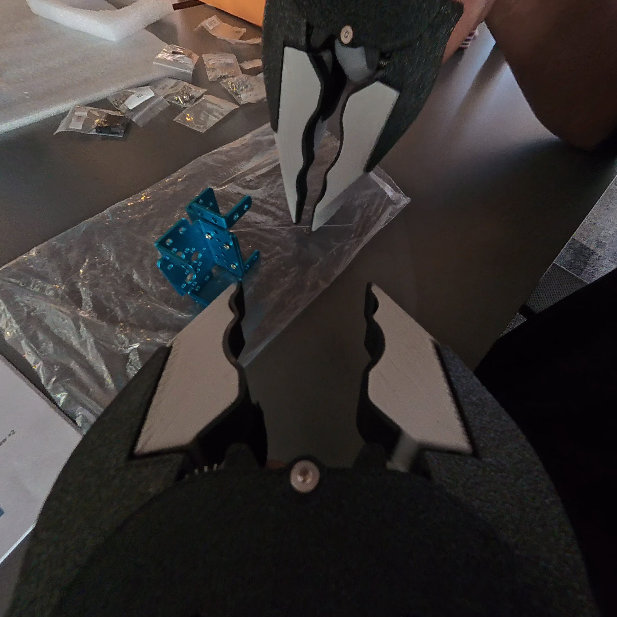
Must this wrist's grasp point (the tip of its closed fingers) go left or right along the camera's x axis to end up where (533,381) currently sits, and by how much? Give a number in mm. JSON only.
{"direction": "right", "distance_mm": 156}

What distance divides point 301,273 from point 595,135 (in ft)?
1.161

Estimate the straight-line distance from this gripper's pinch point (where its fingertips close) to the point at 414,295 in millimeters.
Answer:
97

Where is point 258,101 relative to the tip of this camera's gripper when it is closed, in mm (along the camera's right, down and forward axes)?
(-57, -219, 139)

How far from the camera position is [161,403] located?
0.229ft

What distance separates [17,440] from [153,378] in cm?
13.8

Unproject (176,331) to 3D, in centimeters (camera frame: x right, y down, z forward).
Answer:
(-8.8, 1.5, 17.4)

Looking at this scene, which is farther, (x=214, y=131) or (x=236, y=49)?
(x=236, y=49)

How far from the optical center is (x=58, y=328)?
0.167 m

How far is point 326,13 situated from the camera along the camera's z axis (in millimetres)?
120

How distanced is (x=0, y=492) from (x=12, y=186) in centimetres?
22.6

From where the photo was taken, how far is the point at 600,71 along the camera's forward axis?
225mm

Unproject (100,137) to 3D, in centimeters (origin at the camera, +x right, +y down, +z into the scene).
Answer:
(-19.8, -16.3, 24.6)

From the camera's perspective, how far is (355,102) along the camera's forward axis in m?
0.140

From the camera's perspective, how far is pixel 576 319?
197mm

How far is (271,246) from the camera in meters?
0.210

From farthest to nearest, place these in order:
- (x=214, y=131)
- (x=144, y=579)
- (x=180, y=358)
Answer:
(x=214, y=131) → (x=180, y=358) → (x=144, y=579)

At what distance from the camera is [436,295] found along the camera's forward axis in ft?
0.669

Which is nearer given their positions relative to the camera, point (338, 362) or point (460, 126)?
point (338, 362)

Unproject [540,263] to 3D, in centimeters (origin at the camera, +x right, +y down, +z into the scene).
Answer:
(20.4, -4.0, 22.7)

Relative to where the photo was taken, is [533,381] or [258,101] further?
[258,101]

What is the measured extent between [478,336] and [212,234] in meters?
0.200

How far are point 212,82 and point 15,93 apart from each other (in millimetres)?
190

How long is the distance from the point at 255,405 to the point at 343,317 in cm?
8.4

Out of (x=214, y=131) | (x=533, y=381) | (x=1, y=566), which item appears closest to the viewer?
(x=1, y=566)

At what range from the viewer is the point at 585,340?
0.179 metres

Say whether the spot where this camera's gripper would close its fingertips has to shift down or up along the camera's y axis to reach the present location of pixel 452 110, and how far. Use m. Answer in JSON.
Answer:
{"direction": "up", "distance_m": 0.231}
